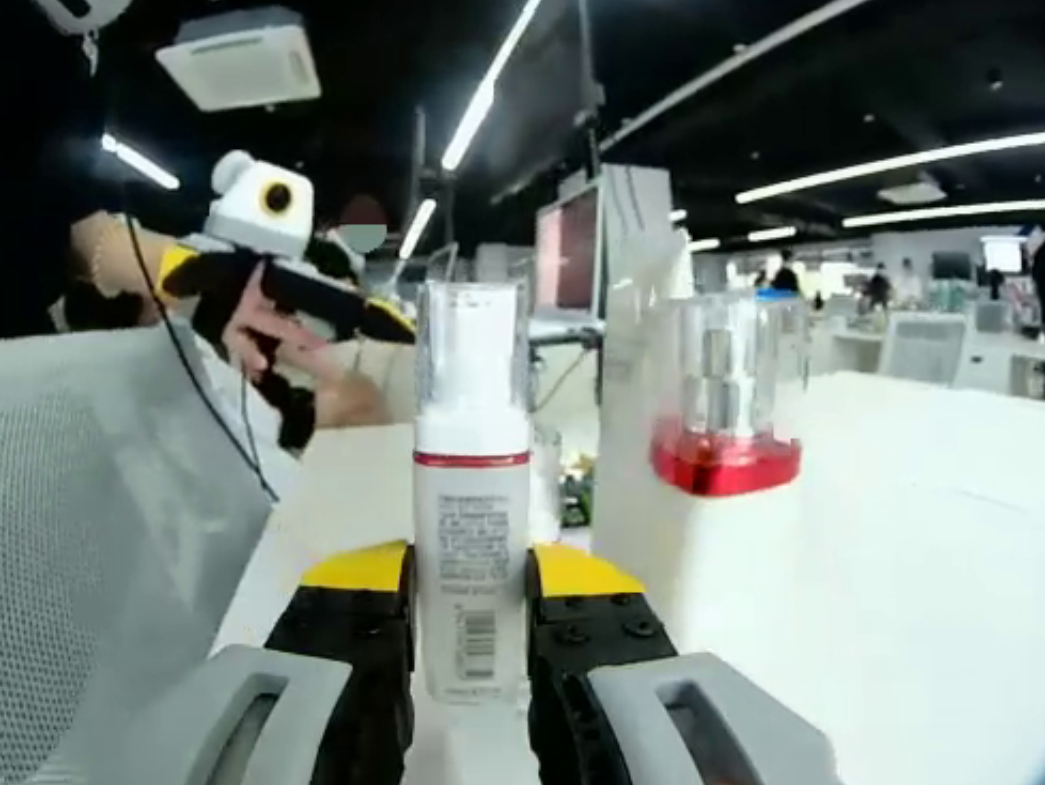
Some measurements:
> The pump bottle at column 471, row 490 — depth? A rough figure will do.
4 in.
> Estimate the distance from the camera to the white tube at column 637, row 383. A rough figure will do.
6 in.
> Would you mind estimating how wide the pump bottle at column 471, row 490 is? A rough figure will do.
1 in.
